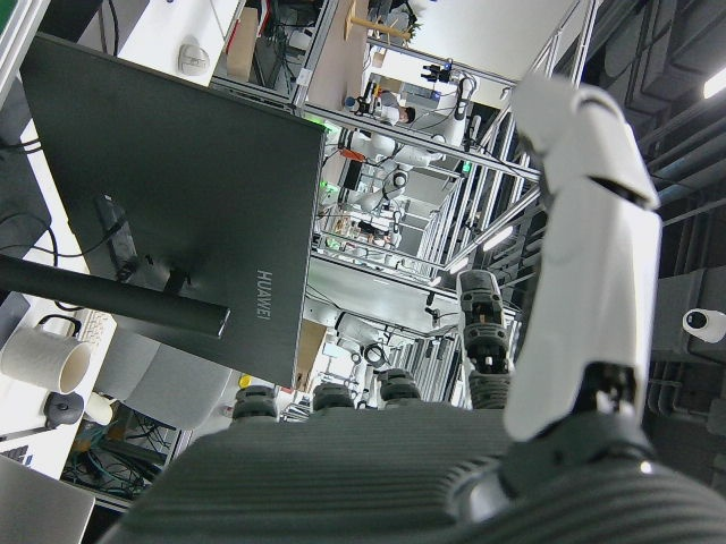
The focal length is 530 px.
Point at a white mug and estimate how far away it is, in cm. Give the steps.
Position in the image: (47, 359)
Opposite edges: (11, 337), (88, 363)
Apparent size = √((88 - 11)² + (363 - 337)²) = 81 px
True size ≈ 12.5 cm
Depth = focal length × true size / apparent size = 530 × 12.5 / 81 = 81.8 cm
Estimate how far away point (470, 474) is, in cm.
13.2
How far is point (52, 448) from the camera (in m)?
1.003
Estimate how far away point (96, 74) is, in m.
0.492
